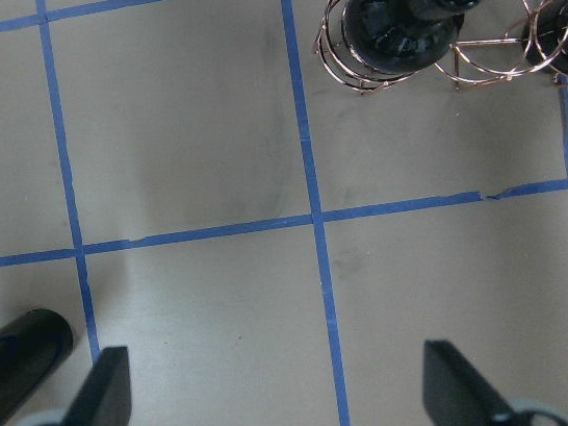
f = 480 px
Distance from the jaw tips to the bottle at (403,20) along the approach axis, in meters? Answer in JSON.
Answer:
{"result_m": 0.120}
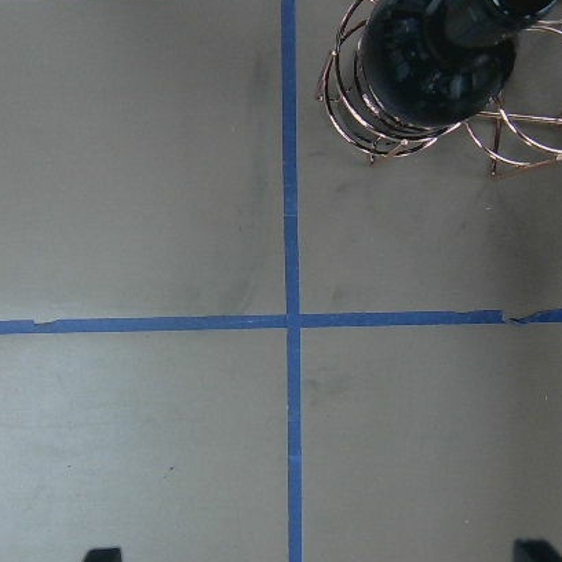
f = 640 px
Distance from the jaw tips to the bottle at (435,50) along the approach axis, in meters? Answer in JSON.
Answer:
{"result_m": 0.123}
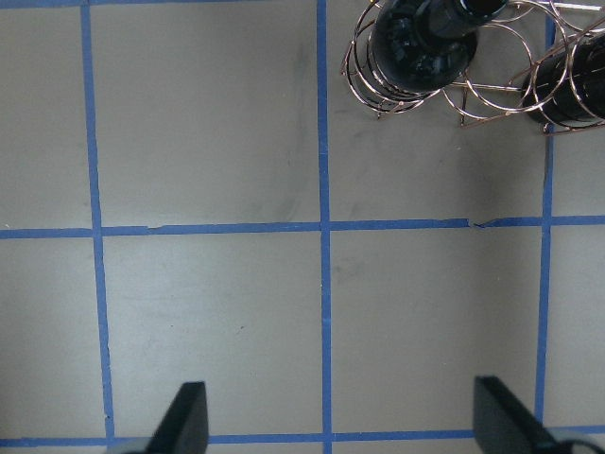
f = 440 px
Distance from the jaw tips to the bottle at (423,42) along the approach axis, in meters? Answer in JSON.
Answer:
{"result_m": 0.126}
